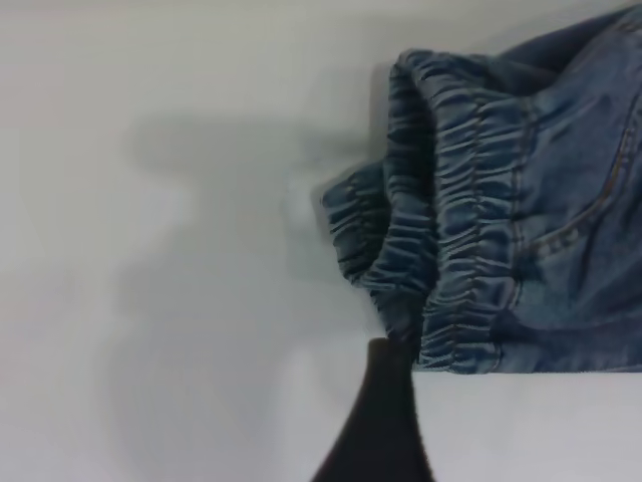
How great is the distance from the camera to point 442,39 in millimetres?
329

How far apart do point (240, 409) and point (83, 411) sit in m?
0.08

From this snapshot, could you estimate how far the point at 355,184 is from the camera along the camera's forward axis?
1.007ft

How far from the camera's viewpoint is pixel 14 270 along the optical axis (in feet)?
0.99

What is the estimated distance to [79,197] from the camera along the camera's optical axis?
306mm

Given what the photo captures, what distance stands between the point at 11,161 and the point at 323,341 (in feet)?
0.59

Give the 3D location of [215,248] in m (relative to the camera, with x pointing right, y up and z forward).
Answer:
(-0.058, 0.000, 0.317)

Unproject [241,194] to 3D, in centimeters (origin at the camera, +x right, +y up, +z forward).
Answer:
(-4.5, 2.8, 31.8)

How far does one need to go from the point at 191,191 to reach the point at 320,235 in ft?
0.23

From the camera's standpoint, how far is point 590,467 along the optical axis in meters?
0.36

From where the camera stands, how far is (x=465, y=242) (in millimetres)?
260

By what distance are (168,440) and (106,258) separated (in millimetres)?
98

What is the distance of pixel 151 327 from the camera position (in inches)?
12.37

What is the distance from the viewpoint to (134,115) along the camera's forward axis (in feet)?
1.01

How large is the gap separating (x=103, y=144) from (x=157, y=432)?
0.15m

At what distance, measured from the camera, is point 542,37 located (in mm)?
323

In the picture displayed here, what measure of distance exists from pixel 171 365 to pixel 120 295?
43 mm

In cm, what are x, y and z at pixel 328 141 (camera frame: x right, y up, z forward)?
(0.0, 5.7, 32.3)
